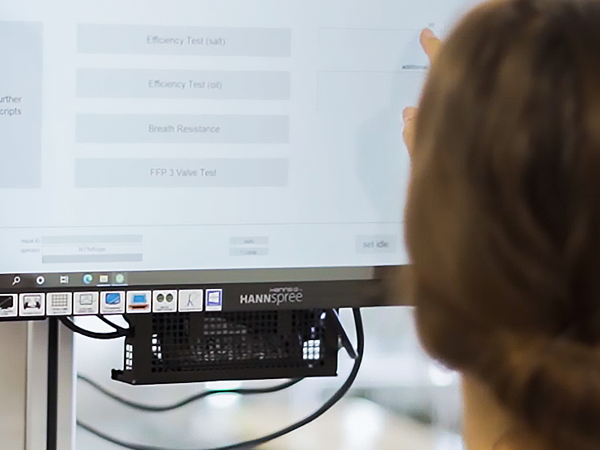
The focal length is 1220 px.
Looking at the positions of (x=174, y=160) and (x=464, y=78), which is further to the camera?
(x=174, y=160)

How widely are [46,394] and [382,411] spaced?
293 cm

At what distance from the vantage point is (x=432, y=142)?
0.71 meters

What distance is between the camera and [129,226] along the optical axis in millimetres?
1078

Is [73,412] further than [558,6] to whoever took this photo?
Yes

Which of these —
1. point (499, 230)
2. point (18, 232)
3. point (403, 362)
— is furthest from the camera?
point (403, 362)

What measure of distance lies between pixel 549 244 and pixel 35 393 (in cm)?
63

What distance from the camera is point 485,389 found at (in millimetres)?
747

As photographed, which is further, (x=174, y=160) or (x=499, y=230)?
(x=174, y=160)

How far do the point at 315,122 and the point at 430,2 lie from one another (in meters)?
0.16

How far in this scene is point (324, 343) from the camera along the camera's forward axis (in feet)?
4.05

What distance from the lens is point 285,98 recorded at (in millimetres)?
1120

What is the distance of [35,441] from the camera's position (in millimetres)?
1150

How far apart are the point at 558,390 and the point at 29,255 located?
1.70 ft

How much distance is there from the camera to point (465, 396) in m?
0.78

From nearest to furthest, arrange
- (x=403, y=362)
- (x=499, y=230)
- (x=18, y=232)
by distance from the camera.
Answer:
(x=499, y=230) → (x=18, y=232) → (x=403, y=362)

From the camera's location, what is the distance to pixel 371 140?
1.16m

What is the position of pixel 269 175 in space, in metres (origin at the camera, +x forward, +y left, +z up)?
(1.12, 0.03, 0.05)

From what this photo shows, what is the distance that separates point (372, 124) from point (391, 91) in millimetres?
36

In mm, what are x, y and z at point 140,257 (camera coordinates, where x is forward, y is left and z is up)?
(1085, 142, -29)

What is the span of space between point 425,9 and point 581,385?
57 cm

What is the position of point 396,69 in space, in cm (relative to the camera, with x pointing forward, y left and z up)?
(116, -9, 14)

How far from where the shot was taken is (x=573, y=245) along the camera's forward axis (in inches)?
26.5
